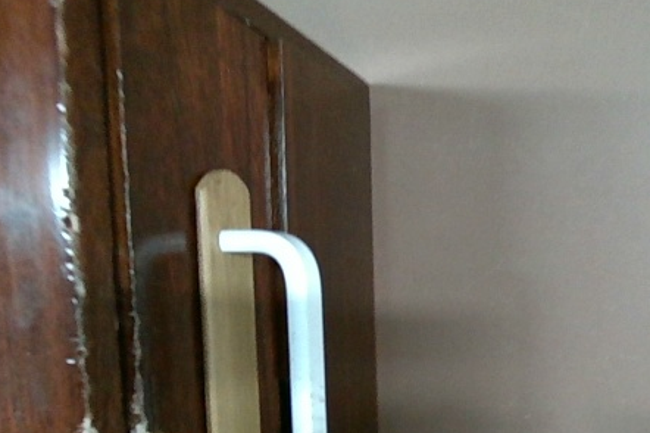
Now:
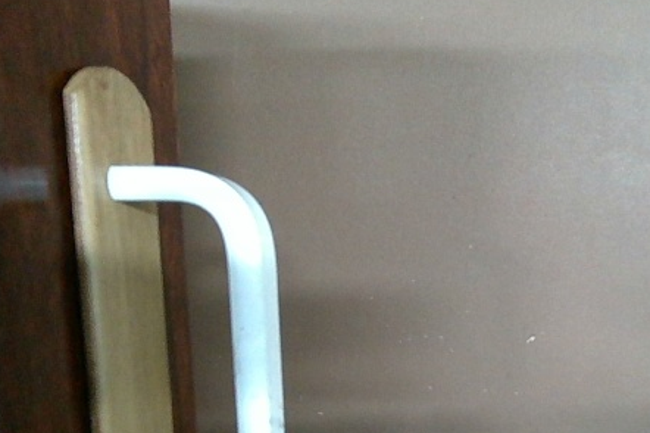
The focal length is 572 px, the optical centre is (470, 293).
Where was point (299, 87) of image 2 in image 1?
[523, 148]
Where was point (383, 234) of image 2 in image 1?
[588, 268]
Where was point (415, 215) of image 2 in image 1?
[617, 253]
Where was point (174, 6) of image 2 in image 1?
[427, 87]
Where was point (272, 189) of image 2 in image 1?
[498, 229]
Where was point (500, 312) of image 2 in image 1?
out of view
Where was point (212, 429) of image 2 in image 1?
[439, 423]
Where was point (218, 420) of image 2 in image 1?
[444, 416]
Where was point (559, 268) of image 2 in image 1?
out of view
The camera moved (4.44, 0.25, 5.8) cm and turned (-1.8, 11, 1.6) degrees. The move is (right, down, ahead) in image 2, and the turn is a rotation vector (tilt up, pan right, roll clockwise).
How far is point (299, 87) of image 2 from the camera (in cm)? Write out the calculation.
Same point in image 1: (523, 148)
Lens distortion: small
Corrected for the turn = (523, 148) rotated by (1.8, -11, -1.6) degrees = (408, 129)
Disparity in x = 408 - 299 = 109 px
Pixels from centre = 408 - 470 = -62 px
Depth = (focal length × move right - pixels from centre × move ahead) / disparity = (572 × 4.44 - (-62) × 5.8) / 109 = (2539.68 - (-359.6)) / 109 = 2899.28 / 109 = 26.6 cm
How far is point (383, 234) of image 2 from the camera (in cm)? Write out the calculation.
Same point in image 1: (588, 268)
Lens distortion: small
Corrected for the turn = (588, 268) rotated by (1.8, -11, -1.6) degrees = (476, 249)
Disparity in x = 476 - 383 = 93 px
Pixels from centre = 476 - 470 = 6 px
Depth = (focal length × move right - pixels from centre × move ahead) / disparity = (572 × 4.44 - 6 × 5.8) / 93 = (2539.68 - 34.8) / 93 = 2504.88 / 93 = 26.9 cm
